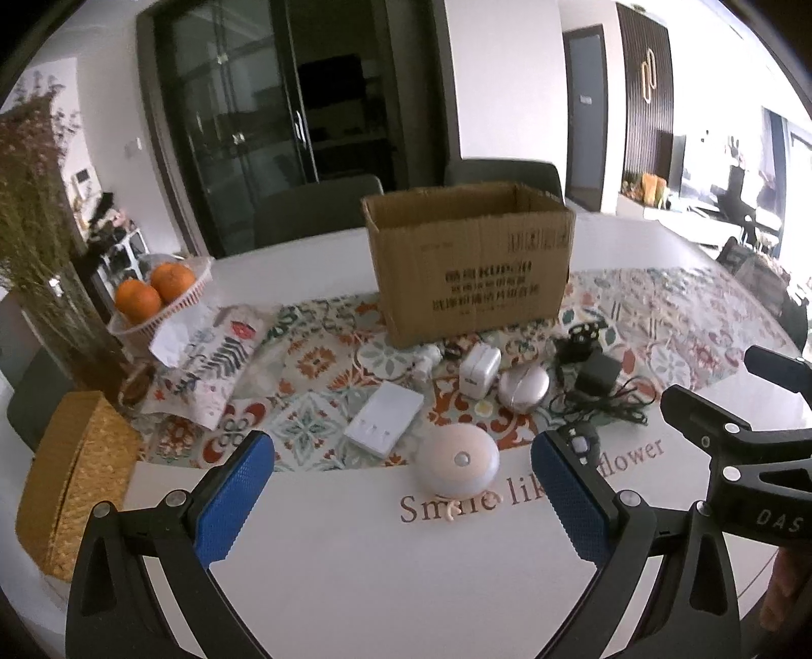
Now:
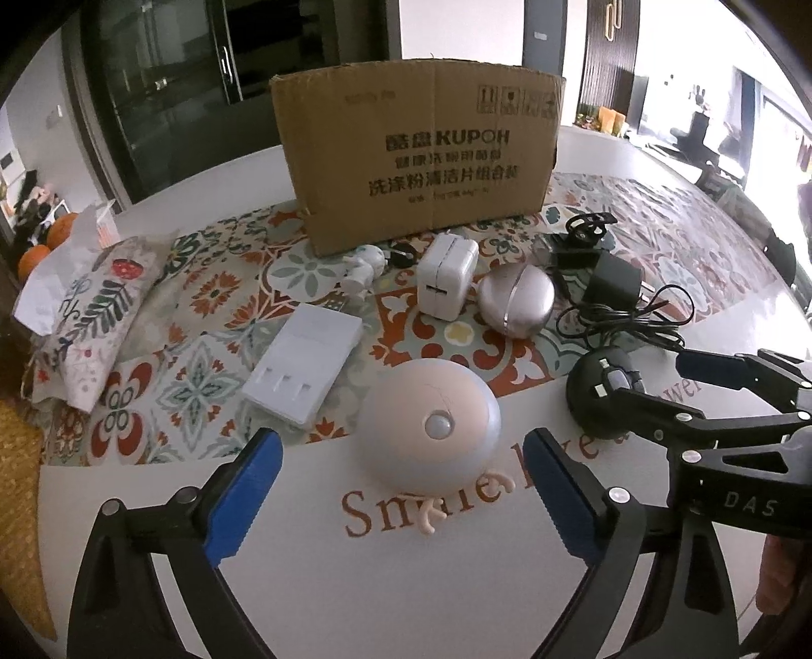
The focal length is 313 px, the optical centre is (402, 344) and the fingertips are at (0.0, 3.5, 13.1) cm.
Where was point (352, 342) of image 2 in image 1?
[416, 409]
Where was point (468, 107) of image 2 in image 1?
[501, 249]
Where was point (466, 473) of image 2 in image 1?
[475, 488]
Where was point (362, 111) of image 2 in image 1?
[429, 255]
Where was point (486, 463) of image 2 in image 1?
[488, 485]
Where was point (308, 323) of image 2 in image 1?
[388, 394]
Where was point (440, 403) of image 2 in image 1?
[464, 447]
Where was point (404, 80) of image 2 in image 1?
[458, 234]
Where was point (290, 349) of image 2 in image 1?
[376, 409]
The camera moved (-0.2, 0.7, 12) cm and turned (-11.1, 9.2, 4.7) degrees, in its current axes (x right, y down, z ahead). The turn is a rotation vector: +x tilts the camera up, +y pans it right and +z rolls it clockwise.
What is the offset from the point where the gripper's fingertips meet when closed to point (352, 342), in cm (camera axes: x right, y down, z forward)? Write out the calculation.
Match in image 1: (416, 409)
Lens distortion: too large to triangulate
Depth: about 18.6 cm
Right of the camera = (x - centre x) * depth / focal length = (352 - 402) * 18.6 / 313 = -3.0 cm
Down from the camera = (y - centre y) * depth / focal length = (342 - 344) * 18.6 / 313 = -0.1 cm
From the fingertips = (right, down, depth) - fingertips = (-3.0, -0.1, 18.6) - (0.0, 3.5, 13.1) = (-3.0, -3.6, 5.5) cm
Is that point where the fingertips would close? no
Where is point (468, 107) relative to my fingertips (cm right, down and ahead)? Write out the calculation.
Match in image 1: (501, 249)
Lens distortion: too large to triangulate
Depth: about 17.2 cm
Right of the camera: about 4.7 cm
Down from the camera: about -17.0 cm
From the fingertips = (right, down, depth) - fingertips = (4.7, -17.0, 17.2) - (0.0, 3.5, 13.1) = (4.7, -20.5, 4.1) cm
Is that point where the fingertips would close? no
